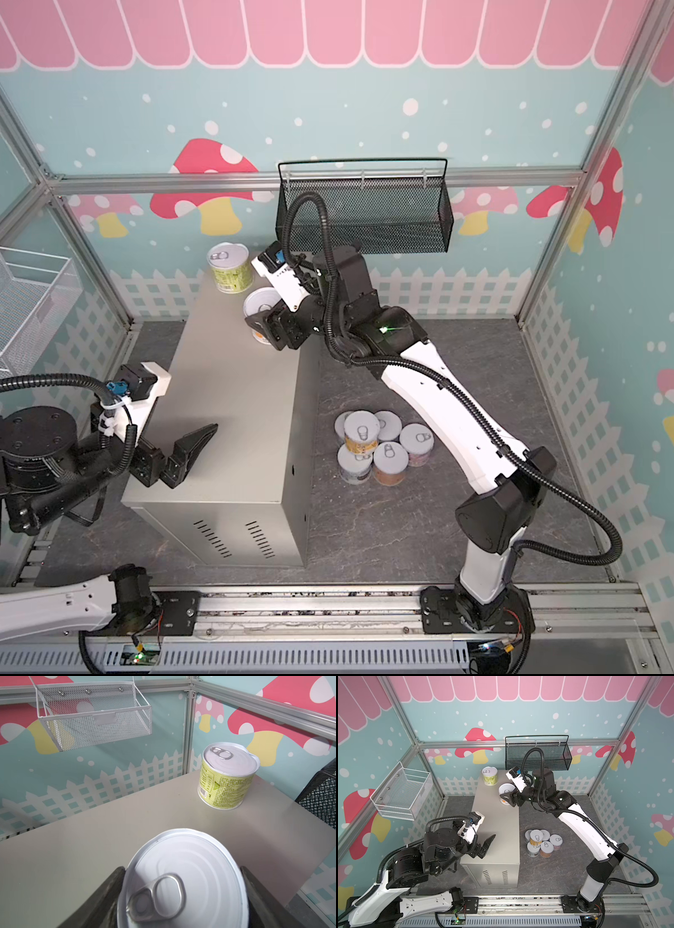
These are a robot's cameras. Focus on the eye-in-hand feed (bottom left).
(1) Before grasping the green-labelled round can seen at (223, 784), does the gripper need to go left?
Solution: no
